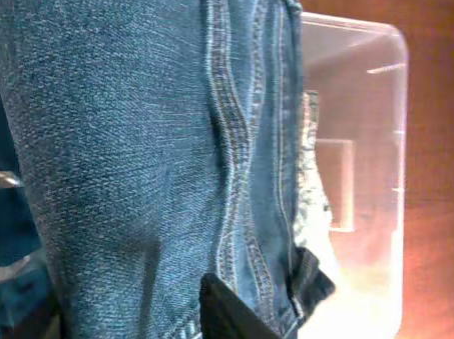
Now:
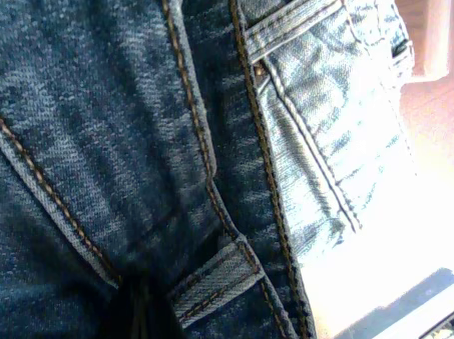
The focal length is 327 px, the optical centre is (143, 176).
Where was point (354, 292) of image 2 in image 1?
out of view
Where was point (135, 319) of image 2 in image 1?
on the gripper
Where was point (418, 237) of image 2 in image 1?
out of view
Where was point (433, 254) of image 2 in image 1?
out of view
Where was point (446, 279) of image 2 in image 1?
out of view
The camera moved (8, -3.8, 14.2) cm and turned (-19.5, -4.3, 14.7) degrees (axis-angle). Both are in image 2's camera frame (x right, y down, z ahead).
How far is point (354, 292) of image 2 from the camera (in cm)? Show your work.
Match in image 1: out of view, so can't triangulate
Depth by eye ~ 36.1 cm
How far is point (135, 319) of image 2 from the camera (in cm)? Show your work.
Match in image 1: it moves with the camera, so can't triangulate
Depth by eye ~ 7.0 cm
